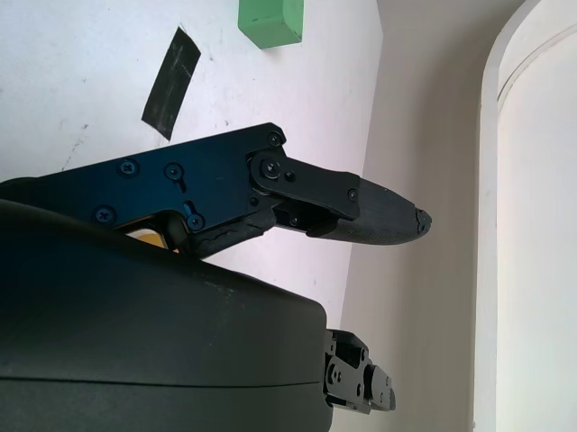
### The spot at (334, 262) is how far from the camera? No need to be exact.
approx. 65 cm

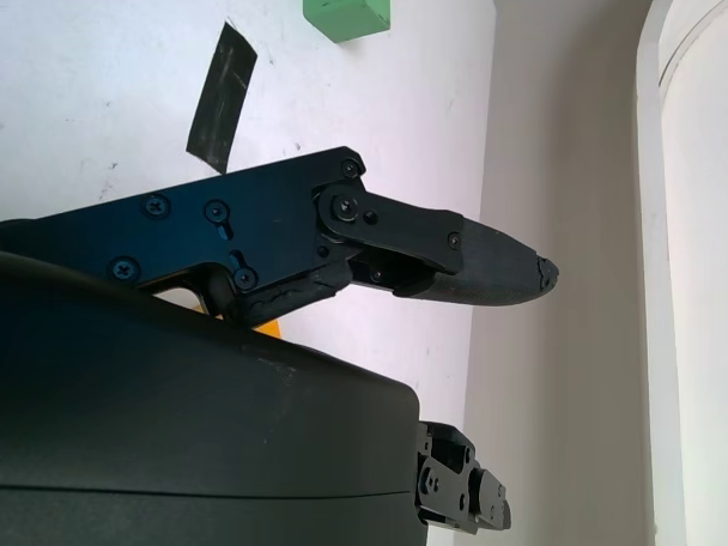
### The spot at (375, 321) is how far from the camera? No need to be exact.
approx. 43 cm

